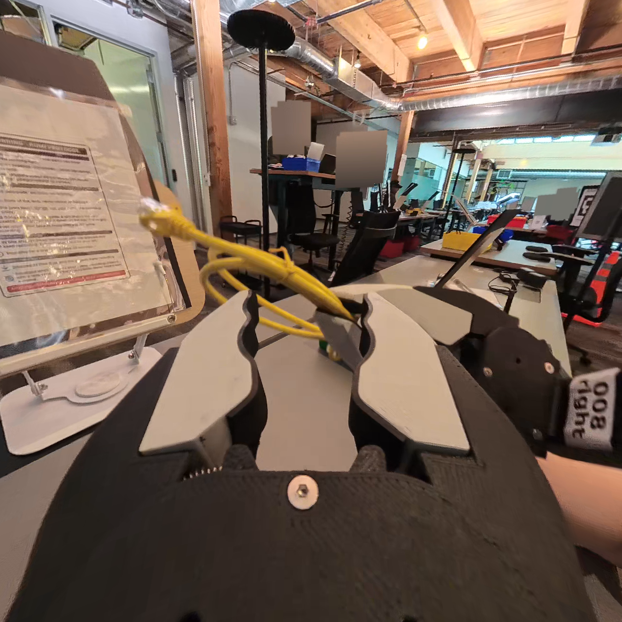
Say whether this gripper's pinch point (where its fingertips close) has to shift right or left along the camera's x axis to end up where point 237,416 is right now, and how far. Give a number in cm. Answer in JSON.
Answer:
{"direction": "left", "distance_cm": 1.8}

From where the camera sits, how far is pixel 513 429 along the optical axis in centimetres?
6.5

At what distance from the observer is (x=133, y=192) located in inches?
15.20

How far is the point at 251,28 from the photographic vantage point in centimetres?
152.7

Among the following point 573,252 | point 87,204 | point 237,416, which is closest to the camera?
point 237,416

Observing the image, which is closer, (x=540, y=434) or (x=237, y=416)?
(x=237, y=416)

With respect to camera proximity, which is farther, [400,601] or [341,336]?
[341,336]

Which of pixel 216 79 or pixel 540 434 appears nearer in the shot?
pixel 540 434

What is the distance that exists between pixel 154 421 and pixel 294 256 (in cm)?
435.5

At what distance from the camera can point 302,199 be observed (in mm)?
2973

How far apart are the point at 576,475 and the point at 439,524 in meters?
0.361

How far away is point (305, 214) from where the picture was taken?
121.58 inches

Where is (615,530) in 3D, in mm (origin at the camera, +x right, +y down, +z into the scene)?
(298, 215, 256)

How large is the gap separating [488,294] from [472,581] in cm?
138.5

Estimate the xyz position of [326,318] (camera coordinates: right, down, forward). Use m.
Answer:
(0.009, 0.005, 0.151)

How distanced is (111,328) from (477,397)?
0.435 m

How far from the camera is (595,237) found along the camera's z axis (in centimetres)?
132.1

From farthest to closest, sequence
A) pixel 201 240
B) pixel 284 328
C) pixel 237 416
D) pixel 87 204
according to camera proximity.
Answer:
pixel 87 204
pixel 284 328
pixel 201 240
pixel 237 416

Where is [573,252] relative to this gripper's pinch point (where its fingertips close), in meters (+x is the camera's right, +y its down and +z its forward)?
(1.871, -0.408, 1.714)

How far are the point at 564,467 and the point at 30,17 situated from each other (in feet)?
15.312

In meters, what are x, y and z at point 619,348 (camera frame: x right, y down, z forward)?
(2.606, 0.319, 2.204)

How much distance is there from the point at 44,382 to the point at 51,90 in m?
0.434

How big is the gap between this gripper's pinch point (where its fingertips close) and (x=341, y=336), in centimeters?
3.0

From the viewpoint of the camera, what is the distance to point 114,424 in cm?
6.5

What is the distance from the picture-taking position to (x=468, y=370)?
15.9cm

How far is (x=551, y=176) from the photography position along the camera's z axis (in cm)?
494.5

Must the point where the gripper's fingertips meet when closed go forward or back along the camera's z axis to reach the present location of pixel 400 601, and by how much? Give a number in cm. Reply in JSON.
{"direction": "back", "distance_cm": 10.6}
